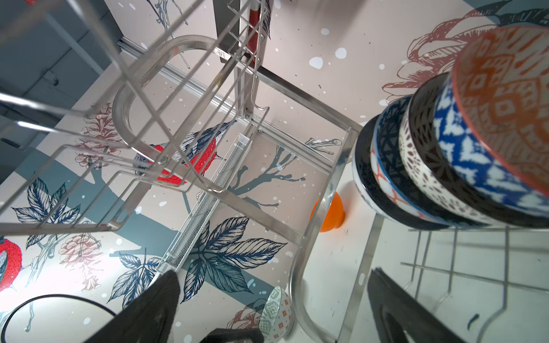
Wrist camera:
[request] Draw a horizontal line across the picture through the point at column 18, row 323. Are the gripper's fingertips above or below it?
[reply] Above.
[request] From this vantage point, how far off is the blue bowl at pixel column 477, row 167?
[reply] 10.2cm.
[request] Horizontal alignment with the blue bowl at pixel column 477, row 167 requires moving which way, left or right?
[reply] Right.
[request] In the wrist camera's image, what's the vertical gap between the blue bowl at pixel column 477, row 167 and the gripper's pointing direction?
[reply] 4.2cm up.
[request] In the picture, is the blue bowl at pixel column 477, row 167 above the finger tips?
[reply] Yes.
